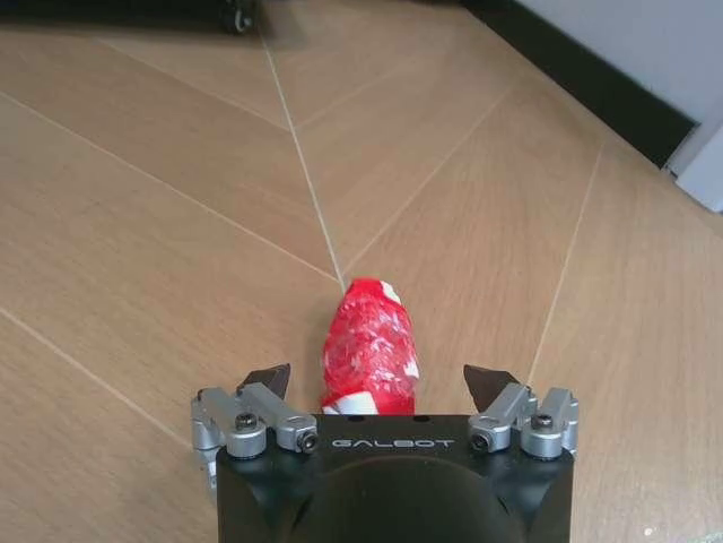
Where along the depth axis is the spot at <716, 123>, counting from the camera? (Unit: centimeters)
48.2 centimeters
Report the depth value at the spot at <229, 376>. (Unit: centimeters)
24.4 centimeters
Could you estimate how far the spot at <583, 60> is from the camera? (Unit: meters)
0.627 meters
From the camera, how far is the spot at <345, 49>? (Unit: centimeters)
61.1 centimeters
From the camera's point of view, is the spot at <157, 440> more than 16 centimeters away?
yes
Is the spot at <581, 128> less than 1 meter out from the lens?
yes
